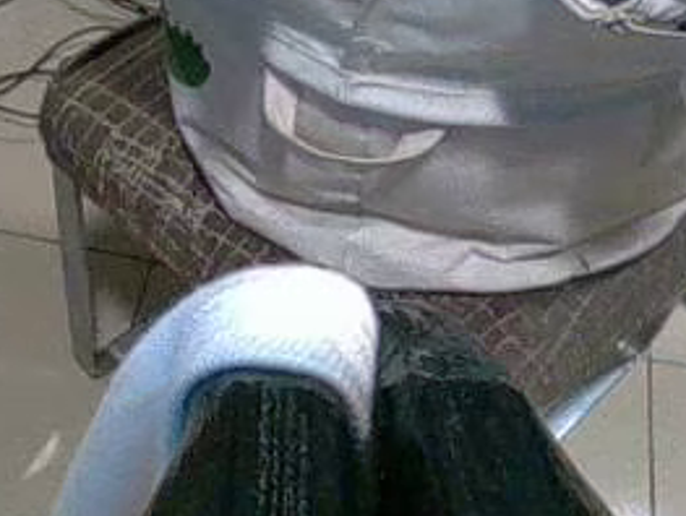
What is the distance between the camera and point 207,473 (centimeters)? 7.0
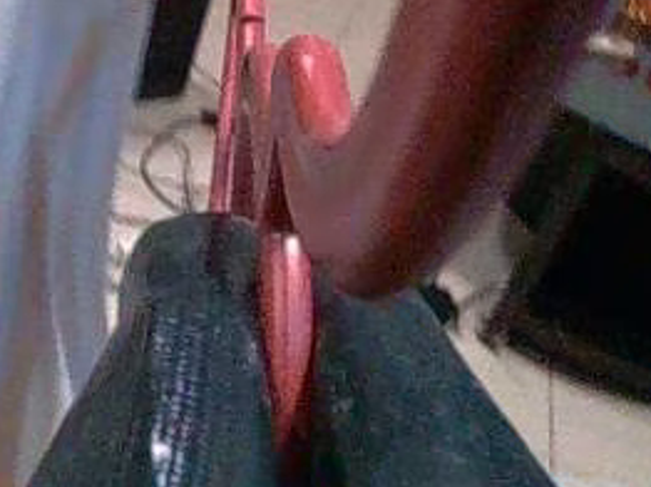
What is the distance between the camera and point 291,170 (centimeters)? 6.4
